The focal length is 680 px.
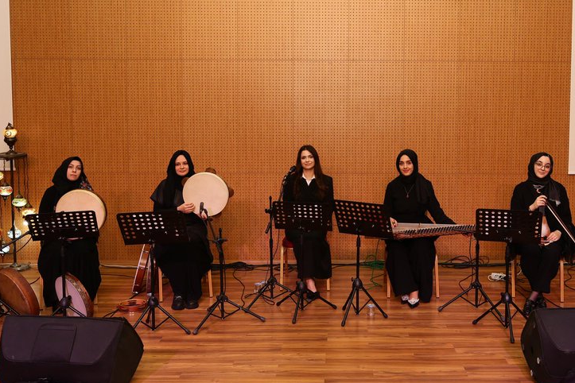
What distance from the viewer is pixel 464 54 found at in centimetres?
693

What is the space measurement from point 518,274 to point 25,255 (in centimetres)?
514

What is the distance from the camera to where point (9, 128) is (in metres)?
7.11

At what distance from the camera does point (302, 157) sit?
6297 millimetres

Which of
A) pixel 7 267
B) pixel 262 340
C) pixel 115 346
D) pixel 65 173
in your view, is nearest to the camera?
pixel 115 346

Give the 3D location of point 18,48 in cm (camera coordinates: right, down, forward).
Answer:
(-276, -148, 721)

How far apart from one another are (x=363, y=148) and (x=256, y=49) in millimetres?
1527

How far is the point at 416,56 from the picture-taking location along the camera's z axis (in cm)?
697

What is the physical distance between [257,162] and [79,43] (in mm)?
2203

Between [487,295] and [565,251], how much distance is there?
782mm

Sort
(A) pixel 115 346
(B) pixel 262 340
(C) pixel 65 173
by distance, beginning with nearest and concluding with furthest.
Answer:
(A) pixel 115 346 < (B) pixel 262 340 < (C) pixel 65 173

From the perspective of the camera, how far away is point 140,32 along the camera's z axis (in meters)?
7.11

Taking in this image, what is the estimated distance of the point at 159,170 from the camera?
7.28 metres

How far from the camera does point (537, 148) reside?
699 centimetres

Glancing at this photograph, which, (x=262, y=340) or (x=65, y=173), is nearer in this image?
(x=262, y=340)

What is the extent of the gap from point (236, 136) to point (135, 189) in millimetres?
1201

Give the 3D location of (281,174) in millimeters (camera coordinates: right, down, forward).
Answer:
(-53, -184, 7214)

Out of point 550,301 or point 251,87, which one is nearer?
point 550,301

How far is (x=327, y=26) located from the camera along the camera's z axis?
6.99 meters

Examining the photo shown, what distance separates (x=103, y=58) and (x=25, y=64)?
80 cm

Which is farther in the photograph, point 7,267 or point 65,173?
point 7,267

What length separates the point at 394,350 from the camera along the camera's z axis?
4.84 metres

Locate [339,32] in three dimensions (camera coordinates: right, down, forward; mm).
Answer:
(540, -1658, 6992)
